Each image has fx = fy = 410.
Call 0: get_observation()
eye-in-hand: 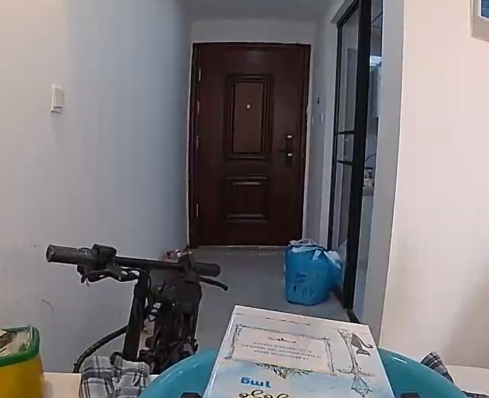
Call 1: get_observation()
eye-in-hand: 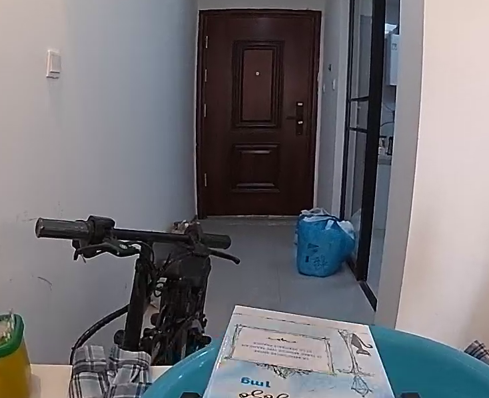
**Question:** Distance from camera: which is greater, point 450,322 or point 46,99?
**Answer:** Point 450,322.

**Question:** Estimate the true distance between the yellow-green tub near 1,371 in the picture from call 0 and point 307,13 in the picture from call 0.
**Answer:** Around 4.01m.

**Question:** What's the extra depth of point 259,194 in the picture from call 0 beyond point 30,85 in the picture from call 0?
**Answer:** Around 3.19m.

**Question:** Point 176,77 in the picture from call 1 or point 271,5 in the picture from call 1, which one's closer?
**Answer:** Point 176,77 in the picture from call 1.

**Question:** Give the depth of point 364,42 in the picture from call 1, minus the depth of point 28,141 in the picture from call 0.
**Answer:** 1.46m.

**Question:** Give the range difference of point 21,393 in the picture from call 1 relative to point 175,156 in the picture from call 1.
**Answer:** Around -2.86m.

